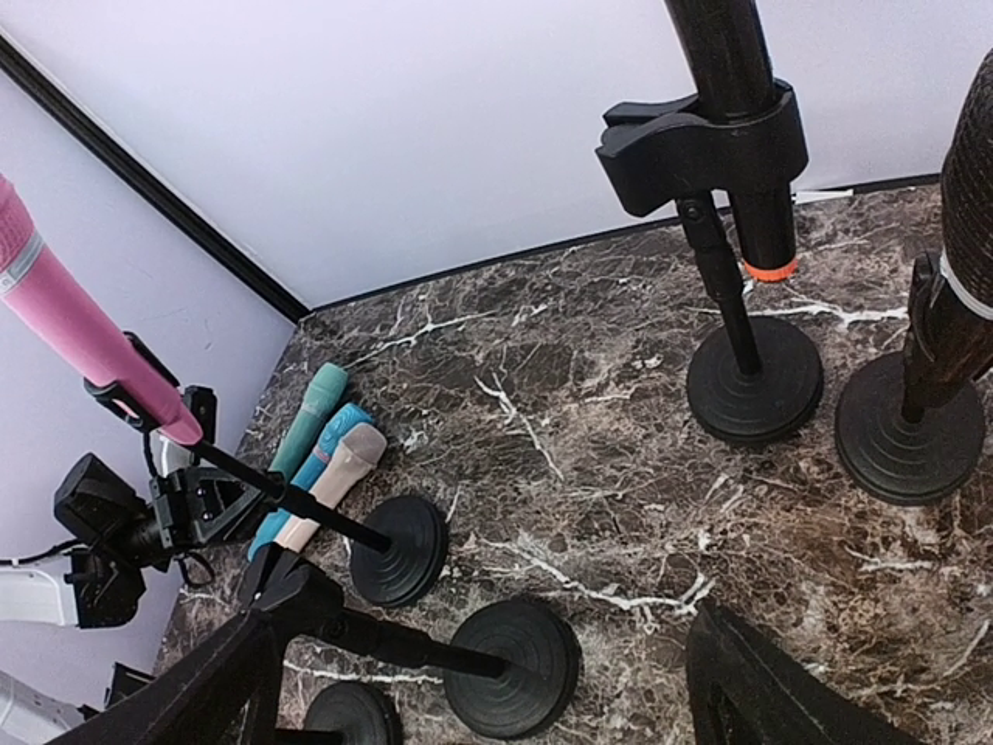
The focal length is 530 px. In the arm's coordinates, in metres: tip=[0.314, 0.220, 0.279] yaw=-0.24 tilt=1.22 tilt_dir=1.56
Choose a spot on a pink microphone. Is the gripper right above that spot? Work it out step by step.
Pink microphone: at (39, 287)
Going straight down, the gripper lands at: (715, 697)
Gap right in the picture ~ -0.175 m
Gap up in the picture ~ 0.127 m
Picture right, in the arm's axes = (cos(yaw), sin(yaw)) = (cos(-0.24), sin(-0.24)) = (0.971, -0.238)
Picture up, in the arm's axes = (-sin(yaw), cos(yaw)) = (0.238, 0.971)
Move = gap right * picture right + gap up * picture up = -0.175 * (0.971, -0.238) + 0.127 * (0.238, 0.971) = (-0.140, 0.165) m
Goal = tip + move = (0.314, 0.220) + (-0.140, 0.165) = (0.174, 0.385) m
Distance to move = sqrt((-0.140)**2 + 0.165**2) = 0.216 m
Lined up (within 0.02 m)? 0.216 >= 0.02, so no
